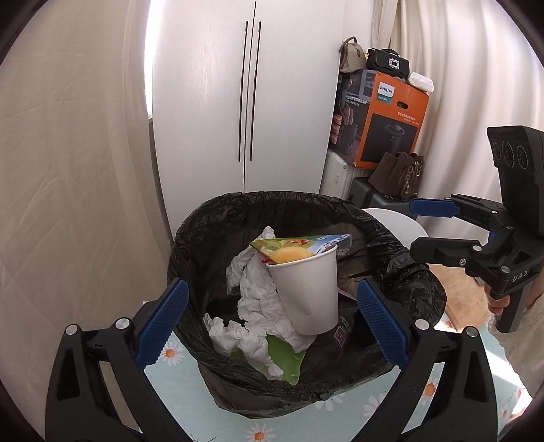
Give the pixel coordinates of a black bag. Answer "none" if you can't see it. (218, 221)
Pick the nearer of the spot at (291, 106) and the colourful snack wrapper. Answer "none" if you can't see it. The colourful snack wrapper.
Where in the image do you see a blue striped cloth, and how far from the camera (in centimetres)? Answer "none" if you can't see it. none
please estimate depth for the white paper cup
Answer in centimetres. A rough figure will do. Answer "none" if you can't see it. 20 cm.
